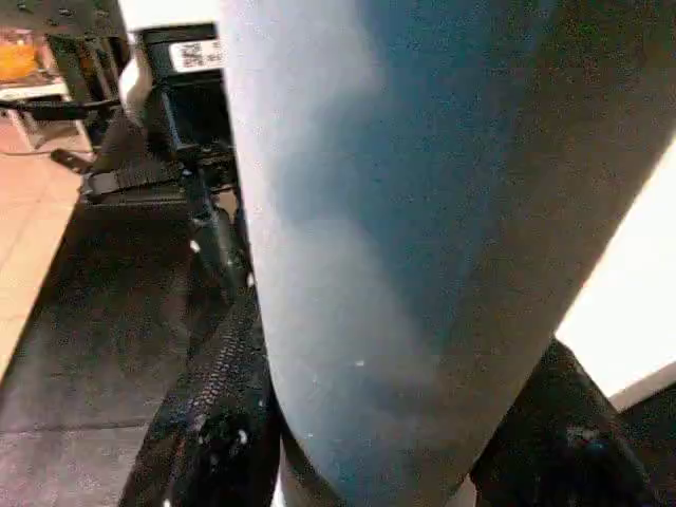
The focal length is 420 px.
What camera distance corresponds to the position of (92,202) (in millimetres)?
272

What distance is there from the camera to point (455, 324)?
2.05 inches

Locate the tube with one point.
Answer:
(392,212)

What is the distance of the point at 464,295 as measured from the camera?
0.049 metres

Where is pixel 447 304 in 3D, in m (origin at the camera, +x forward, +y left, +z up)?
(0.050, -0.013, -0.006)

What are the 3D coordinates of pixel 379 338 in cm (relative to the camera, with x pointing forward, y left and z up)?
(5.5, -0.5, -1.1)

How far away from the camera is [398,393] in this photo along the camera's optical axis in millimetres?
60

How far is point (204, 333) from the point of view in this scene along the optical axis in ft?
0.663

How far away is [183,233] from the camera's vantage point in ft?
0.839

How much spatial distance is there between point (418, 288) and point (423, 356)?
0.038 feet

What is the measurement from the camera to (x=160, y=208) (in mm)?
272

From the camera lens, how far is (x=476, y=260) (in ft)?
0.152
